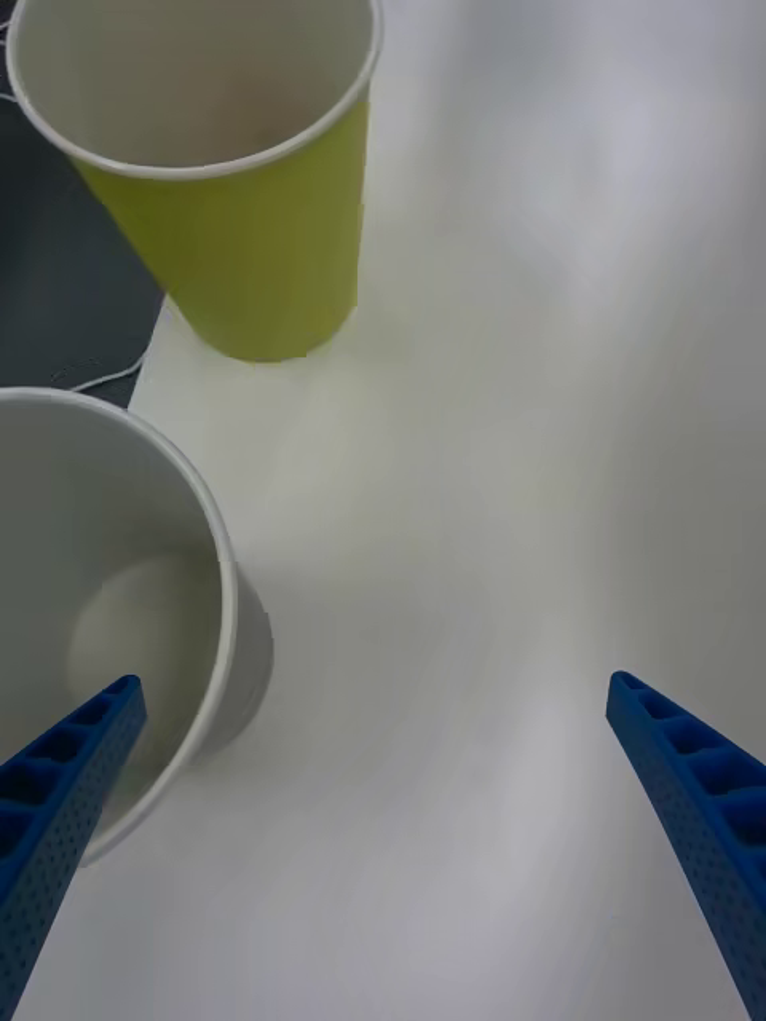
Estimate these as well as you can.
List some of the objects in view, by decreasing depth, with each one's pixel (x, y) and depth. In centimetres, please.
yellow-green paper cup: [225, 139]; 49.9 cm
white paper cup: [117, 555]; 46.5 cm

